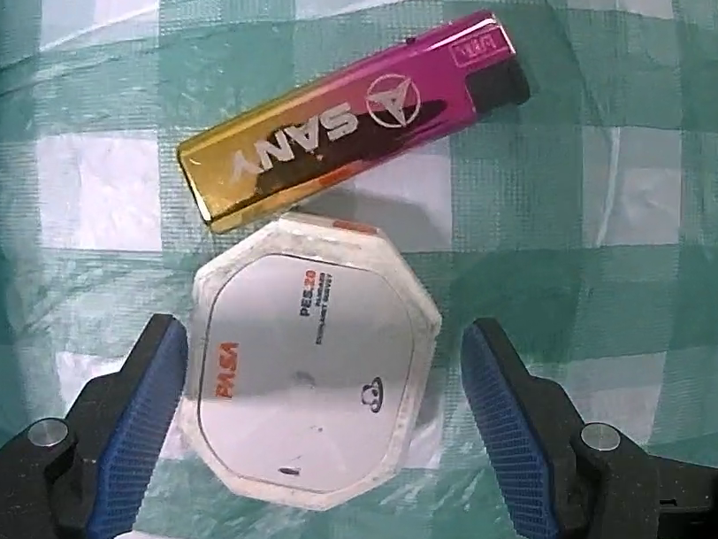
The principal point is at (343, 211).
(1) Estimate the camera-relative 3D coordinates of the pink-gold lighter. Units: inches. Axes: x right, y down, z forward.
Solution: 0.0, -0.5, 4.6
